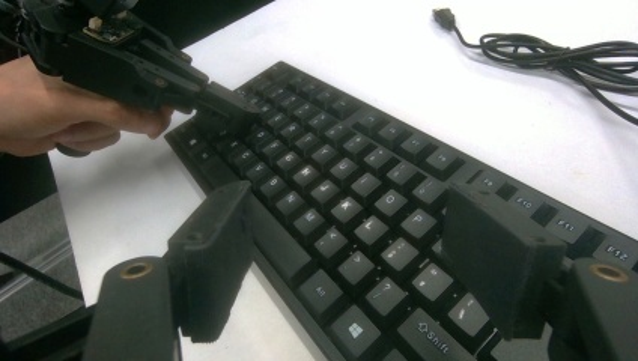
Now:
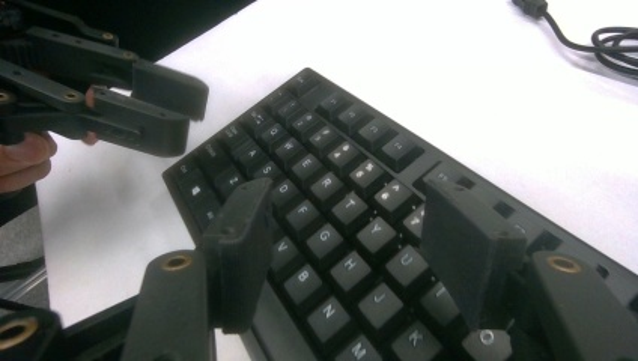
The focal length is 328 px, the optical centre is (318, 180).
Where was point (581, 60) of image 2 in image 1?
[475, 56]
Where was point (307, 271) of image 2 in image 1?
[277, 179]
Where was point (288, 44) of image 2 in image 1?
[266, 49]
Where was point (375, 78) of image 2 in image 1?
[332, 70]
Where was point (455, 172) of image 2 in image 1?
[379, 115]
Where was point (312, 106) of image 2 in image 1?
[283, 84]
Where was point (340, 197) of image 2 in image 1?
[302, 137]
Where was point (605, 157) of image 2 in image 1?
[482, 111]
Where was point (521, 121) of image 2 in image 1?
[432, 93]
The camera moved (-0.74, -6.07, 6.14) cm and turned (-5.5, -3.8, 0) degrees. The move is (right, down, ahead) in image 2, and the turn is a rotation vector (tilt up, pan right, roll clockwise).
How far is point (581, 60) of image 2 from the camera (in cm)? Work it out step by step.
In image 1: (475, 56)
Lens distortion: small
Without the rotation = (475, 56) rotated by (5.5, 3.8, 0) degrees = (510, 13)
Parallax in x = 510 - 581 = -71 px
Pixels from centre = 510 - 318 = 192 px
Depth = (focal length * move right - pixels from centre * move ahead) / parallax = (328 * (-0.74) - 192 * 6.14) / (-71) = (-242.72 - 1178.88) / (-71) = -1421.6 / (-71) = 20.0 cm
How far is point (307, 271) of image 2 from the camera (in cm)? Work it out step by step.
In image 1: (277, 179)
Lens distortion: small
Without the rotation = (277, 179) rotated by (5.5, 3.8, 0) degrees = (299, 147)
Parallax in y = 147 - 271 = -124 px
Pixels from centre = 147 - 180 = -33 px
Depth = (focal length * move down - pixels from centre * move ahead) / parallax = (328 * (-6.07) - (-33) * 6.14) / (-124) = (-1990.96 - (-202.62)) / (-124) = -1788.34 / (-124) = 14.4 cm
